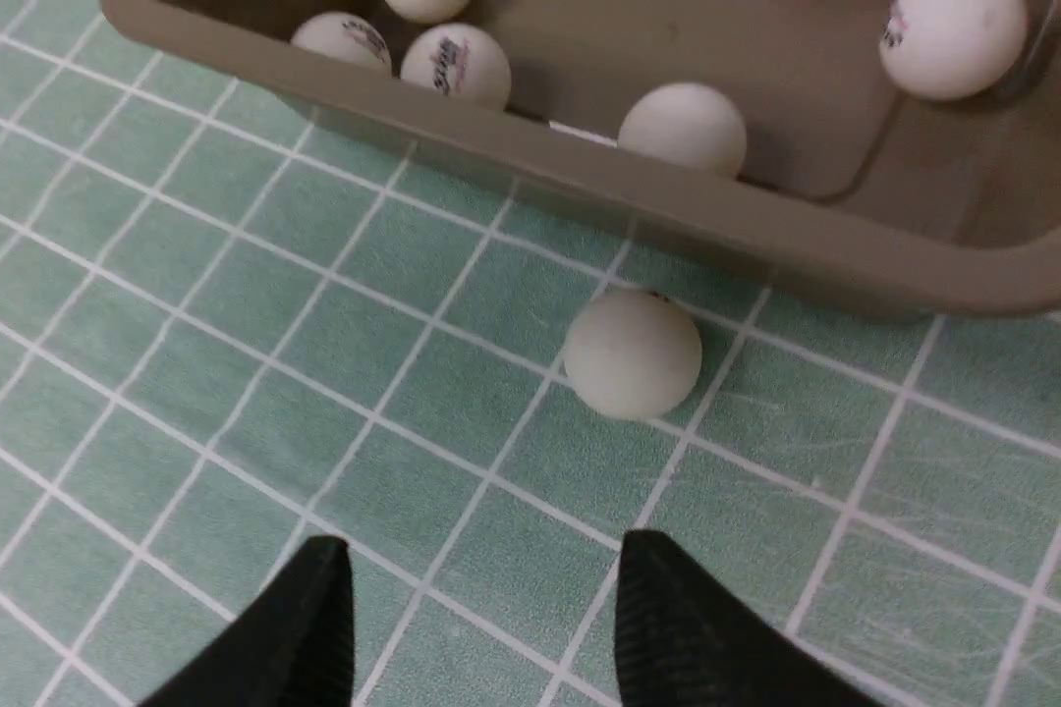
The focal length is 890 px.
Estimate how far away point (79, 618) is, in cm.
24.6
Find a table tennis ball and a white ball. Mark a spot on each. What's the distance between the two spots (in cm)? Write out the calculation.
Table tennis ball: at (683, 129), depth ≈ 22.1 cm
White ball: at (631, 347), depth ≈ 21.7 cm
Difference in the image plane ≈ 5.6 cm
Depth difference = 22.1 - 21.7 = 0.4 cm
Straight-line distance = √(difference in the image plane² + depth difference²) = √(5.6² + 0.4²) = 5.6 cm
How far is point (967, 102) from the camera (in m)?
0.222
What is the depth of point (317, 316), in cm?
25.4
